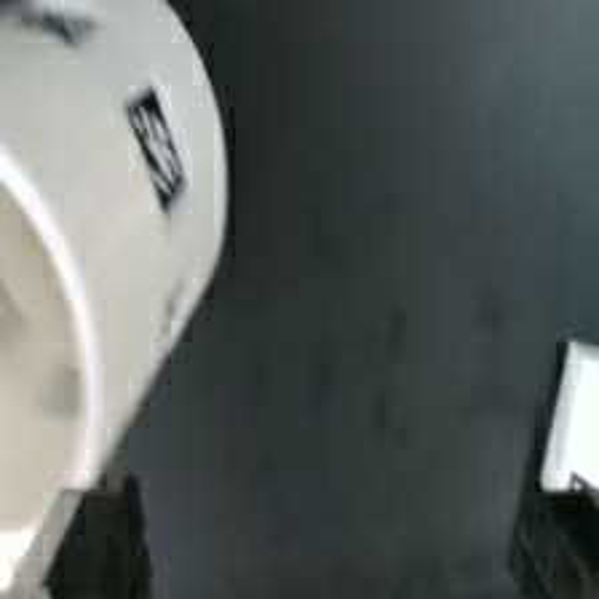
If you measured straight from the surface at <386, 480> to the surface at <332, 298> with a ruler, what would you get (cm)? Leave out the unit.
6.5
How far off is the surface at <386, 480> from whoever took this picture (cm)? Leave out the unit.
22.1
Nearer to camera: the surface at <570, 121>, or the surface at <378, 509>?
surface at <570, 121>
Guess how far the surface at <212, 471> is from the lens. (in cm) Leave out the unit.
21.8
